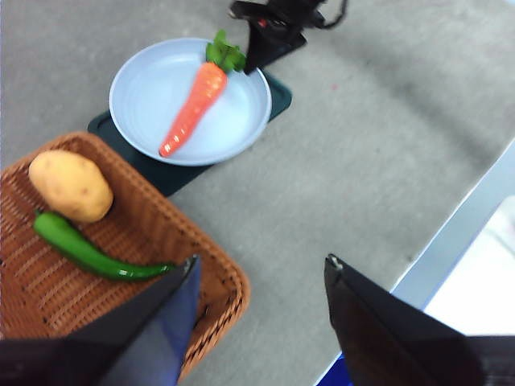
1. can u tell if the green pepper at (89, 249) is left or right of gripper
left
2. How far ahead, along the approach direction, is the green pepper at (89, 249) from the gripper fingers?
~22.1cm
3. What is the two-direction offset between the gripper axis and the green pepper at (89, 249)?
18.0cm to the left; 11.6cm down
